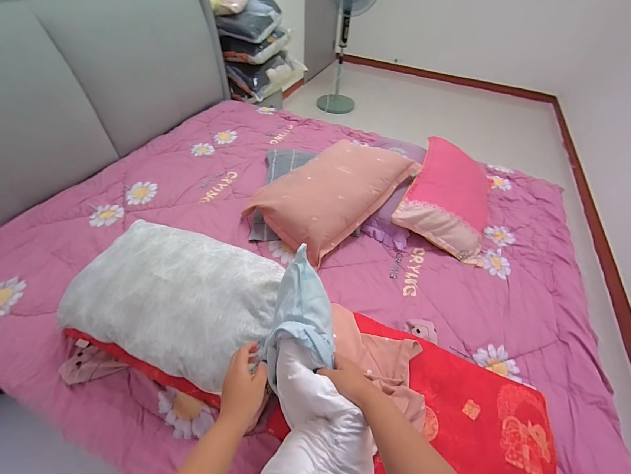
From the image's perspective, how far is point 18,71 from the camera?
1053 mm

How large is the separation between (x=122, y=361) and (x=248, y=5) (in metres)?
2.00

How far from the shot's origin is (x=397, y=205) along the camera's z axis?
1169mm

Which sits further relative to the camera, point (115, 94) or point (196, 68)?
point (196, 68)

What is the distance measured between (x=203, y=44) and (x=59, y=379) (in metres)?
1.72

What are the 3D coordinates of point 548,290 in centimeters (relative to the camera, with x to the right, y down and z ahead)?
(82.5, 18.8, 101.5)

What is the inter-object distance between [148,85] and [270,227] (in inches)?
40.47

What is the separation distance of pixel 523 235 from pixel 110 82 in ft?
6.29

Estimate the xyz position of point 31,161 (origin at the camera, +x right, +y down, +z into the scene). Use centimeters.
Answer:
(-114.1, -30.5, 115.4)

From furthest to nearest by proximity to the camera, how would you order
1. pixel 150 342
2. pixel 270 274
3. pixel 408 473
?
pixel 270 274 → pixel 150 342 → pixel 408 473

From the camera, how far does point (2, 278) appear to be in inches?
37.28

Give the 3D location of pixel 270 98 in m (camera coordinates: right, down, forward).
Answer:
(-0.343, -1.065, 2.203)

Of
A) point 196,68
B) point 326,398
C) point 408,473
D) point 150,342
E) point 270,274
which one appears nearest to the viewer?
point 408,473

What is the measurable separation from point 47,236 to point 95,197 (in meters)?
0.24

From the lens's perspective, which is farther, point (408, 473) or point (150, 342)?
point (150, 342)

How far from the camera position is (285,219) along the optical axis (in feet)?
3.40

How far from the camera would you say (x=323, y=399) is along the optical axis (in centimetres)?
43.8

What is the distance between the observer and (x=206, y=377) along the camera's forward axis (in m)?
0.64

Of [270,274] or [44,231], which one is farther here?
[44,231]

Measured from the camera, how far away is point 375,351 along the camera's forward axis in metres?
0.81

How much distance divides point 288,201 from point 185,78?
111.8cm

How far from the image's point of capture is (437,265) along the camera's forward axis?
1095 millimetres

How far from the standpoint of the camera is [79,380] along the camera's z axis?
76.6cm
